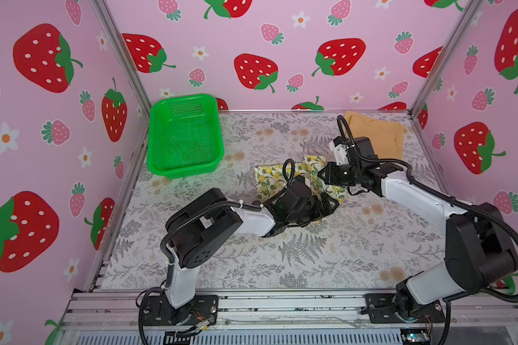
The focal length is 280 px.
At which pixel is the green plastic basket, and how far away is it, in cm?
(185, 139), 113.8 cm
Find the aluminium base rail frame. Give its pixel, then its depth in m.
(87, 320), 0.742 m
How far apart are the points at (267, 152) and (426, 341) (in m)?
0.733
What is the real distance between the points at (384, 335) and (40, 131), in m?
1.008
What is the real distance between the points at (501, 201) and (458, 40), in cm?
55.7
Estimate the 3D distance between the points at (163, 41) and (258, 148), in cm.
53.3
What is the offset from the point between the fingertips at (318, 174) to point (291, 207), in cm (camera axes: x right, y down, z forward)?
-10.2, 6.5, -16.9
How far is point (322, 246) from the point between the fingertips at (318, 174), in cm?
22.4
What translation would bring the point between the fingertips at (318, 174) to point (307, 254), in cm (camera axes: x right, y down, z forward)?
-4.3, 23.9, -5.2
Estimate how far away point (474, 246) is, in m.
0.447
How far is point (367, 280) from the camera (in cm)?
80.7
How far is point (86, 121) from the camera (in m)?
0.848
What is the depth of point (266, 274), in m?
0.819
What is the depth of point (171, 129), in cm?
117.8
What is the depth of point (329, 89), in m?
1.181
